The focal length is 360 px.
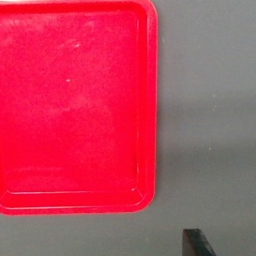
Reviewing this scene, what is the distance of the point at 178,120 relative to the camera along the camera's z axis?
0.575 metres

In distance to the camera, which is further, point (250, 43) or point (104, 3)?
point (250, 43)

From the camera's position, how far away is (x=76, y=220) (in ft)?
2.005

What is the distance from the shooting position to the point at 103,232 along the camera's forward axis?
0.622 meters

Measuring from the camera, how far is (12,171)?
57.6 centimetres

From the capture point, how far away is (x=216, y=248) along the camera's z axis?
0.650 m

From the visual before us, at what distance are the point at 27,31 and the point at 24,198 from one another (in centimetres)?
26.5

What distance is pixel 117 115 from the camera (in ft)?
1.846

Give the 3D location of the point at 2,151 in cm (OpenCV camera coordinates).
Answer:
(-20.0, 3.7, 56.4)

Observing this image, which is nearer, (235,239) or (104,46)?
(104,46)

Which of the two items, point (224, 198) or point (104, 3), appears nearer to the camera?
point (104, 3)

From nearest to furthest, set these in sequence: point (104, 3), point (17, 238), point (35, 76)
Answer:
1. point (104, 3)
2. point (35, 76)
3. point (17, 238)

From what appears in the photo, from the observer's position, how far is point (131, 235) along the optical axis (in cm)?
62.8

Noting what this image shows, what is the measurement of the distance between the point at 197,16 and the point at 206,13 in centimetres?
1.4

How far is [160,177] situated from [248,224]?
177 millimetres

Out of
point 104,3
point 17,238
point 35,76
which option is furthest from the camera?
point 17,238

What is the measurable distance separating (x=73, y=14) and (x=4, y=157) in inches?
9.79

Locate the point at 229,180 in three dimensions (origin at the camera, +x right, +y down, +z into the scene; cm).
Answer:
(16.5, 8.6, 61.2)

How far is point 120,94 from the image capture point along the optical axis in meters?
0.553

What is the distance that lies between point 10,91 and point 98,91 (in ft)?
0.438

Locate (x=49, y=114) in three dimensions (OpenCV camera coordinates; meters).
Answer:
(-0.122, -0.020, 0.553)

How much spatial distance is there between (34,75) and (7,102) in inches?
2.33

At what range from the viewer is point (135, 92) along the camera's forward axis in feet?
1.818
